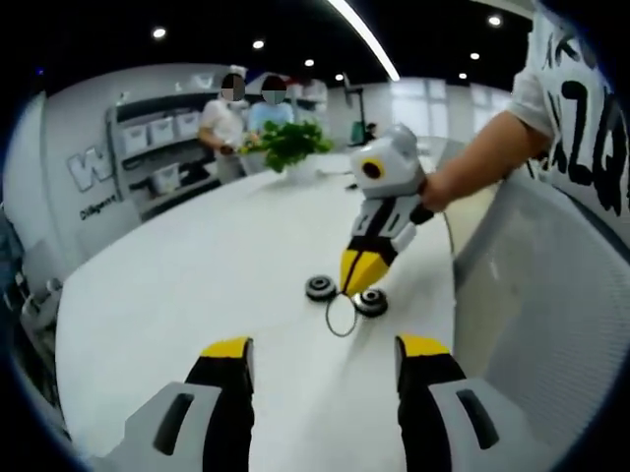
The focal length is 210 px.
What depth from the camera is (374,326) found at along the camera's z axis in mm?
235

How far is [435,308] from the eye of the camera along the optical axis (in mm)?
241

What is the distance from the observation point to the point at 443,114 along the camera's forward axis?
367.7 centimetres

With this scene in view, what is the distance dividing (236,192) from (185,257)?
613 millimetres

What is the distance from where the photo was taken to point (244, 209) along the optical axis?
2.241ft

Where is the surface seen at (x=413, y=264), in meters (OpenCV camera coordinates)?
(0.161, 0.038, 0.333)

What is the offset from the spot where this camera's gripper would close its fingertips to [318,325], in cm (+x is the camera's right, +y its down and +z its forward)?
(-0.6, 4.6, 13.1)

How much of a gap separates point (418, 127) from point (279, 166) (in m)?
4.80

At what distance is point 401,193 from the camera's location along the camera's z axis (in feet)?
0.75

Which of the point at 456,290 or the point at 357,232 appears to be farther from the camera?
the point at 456,290

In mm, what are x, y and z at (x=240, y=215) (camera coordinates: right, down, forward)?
(-257, -85, 641)

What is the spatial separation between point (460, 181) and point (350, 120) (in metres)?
5.45

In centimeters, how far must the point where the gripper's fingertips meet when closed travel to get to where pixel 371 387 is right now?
11.0

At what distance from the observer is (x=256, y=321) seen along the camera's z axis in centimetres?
25.9

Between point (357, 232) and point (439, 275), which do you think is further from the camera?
point (439, 275)

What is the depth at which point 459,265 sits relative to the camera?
0.32 meters

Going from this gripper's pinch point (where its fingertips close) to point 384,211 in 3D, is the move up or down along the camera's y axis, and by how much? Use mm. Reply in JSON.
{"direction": "up", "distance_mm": 96}

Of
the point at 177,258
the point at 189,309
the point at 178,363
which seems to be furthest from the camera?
the point at 177,258

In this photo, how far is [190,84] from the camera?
153.3 centimetres

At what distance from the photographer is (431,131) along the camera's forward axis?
13.137 feet

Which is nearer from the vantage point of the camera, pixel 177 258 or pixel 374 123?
pixel 177 258

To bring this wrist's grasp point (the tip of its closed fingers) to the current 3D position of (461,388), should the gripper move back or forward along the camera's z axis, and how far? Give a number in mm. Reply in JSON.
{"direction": "back", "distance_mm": 67}

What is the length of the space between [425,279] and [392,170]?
0.18m

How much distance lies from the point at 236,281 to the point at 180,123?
7.519ft

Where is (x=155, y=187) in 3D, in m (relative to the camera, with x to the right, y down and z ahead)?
(-1.961, -0.650, 1.854)

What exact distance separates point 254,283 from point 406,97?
558.2cm

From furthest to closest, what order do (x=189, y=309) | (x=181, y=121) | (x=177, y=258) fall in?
(x=181, y=121)
(x=177, y=258)
(x=189, y=309)
